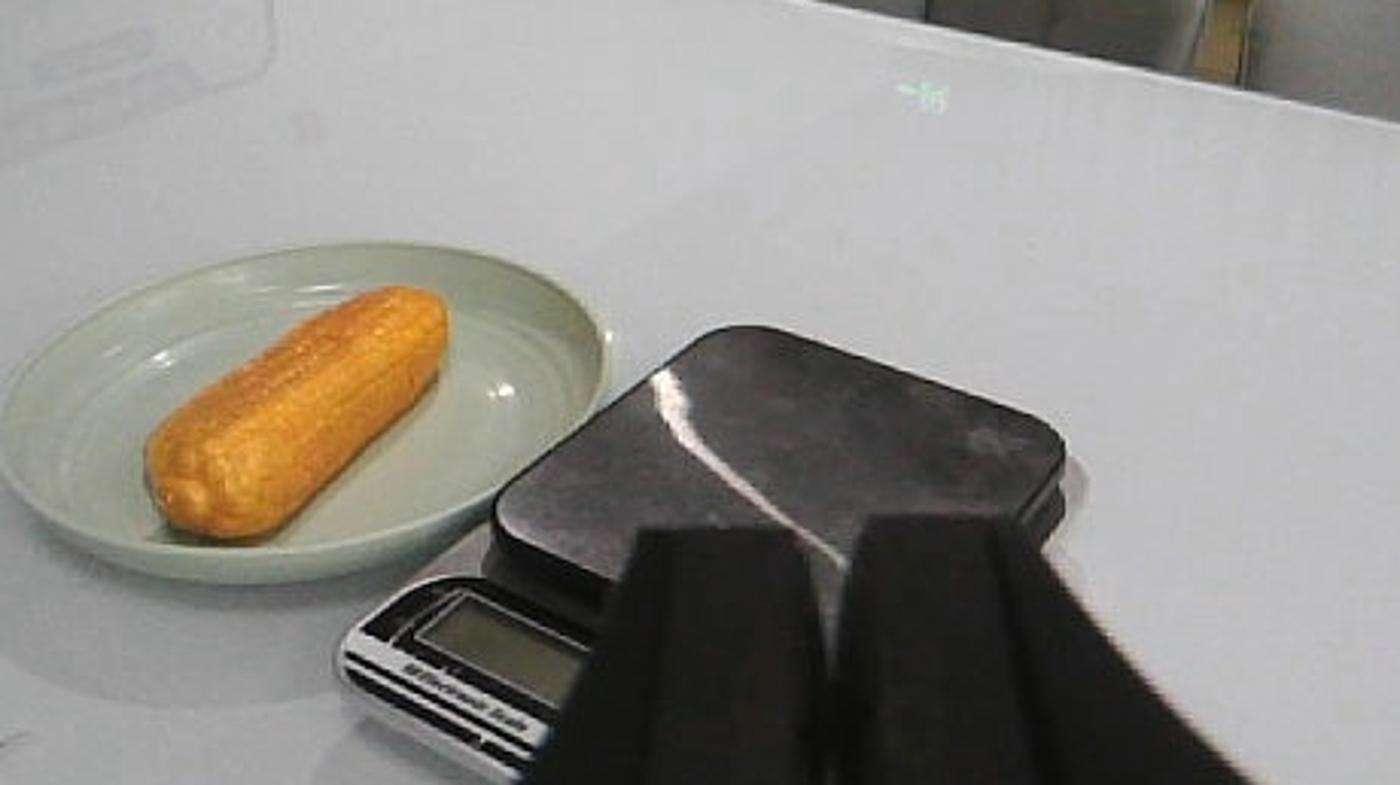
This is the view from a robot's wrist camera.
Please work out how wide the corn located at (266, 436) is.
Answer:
about 44 mm
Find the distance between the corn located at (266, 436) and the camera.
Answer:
about 456 mm
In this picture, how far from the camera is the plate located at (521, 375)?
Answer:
about 552 mm
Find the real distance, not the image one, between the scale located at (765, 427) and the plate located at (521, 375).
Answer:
about 120 mm
